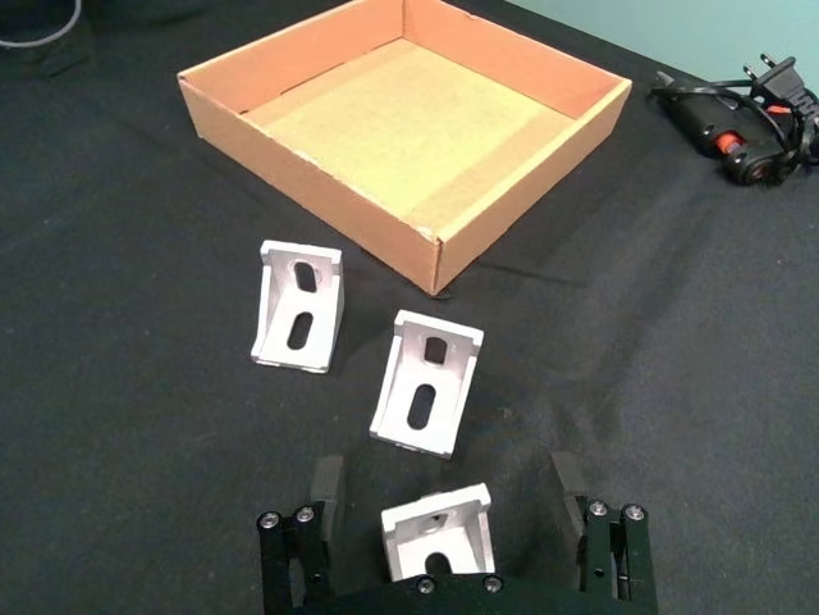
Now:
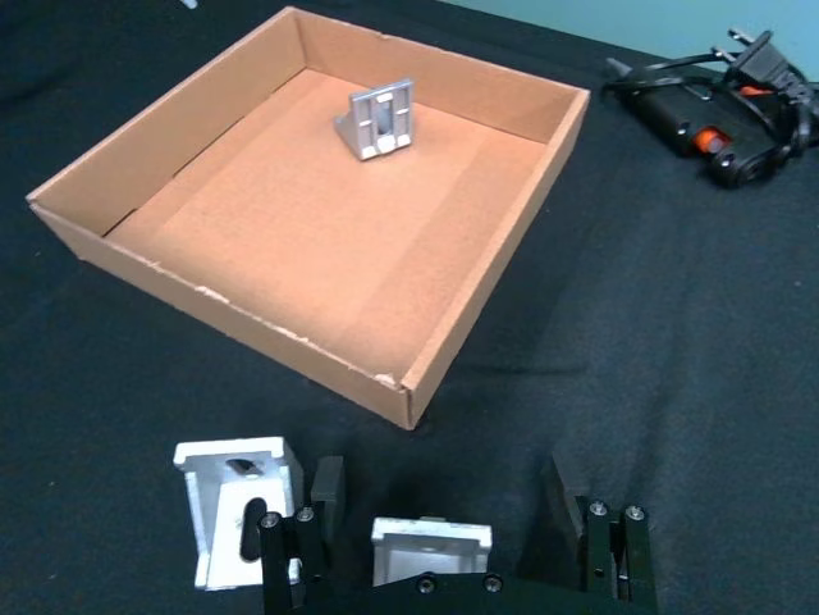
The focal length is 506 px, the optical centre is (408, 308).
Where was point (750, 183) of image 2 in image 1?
[758, 183]
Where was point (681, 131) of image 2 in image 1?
[706, 132]
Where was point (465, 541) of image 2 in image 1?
[463, 340]
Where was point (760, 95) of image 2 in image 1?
[780, 113]
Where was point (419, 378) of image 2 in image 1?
[451, 235]
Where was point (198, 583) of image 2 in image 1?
[253, 353]
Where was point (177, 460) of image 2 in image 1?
[262, 250]
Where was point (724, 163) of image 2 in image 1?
[737, 160]
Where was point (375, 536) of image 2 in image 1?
[398, 319]
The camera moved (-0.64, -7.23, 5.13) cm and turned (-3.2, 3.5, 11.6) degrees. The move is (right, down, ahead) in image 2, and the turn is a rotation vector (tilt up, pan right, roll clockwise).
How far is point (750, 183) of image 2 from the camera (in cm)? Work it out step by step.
In image 1: (758, 183)
Lens distortion: small
Corrected for the turn = (758, 183) rotated by (3.2, -3.5, -11.6) degrees = (686, 94)
Shift in y = 94 - 183 = -89 px
Pixels from centre = 94 - 308 = -214 px
Depth = (focal length * move down - pixels from centre * move ahead) / shift = (506 * (-7.23) - (-214) * 5.13) / (-89) = (-3658.38 - (-1097.82)) / (-89) = -2560.56 / (-89) = 28.8 cm
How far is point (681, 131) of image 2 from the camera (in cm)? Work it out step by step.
In image 1: (706, 132)
Lens distortion: small
Corrected for the turn = (706, 132) rotated by (3.2, -3.5, -11.6) degrees = (629, 53)
Shift in y = 53 - 131 = -78 px
Pixels from centre = 53 - 308 = -255 px
Depth = (focal length * move down - pixels from centre * move ahead) / shift = (506 * (-7.23) - (-255) * 5.13) / (-78) = (-3658.38 - (-1308.15)) / (-78) = -2350.23 / (-78) = 30.1 cm
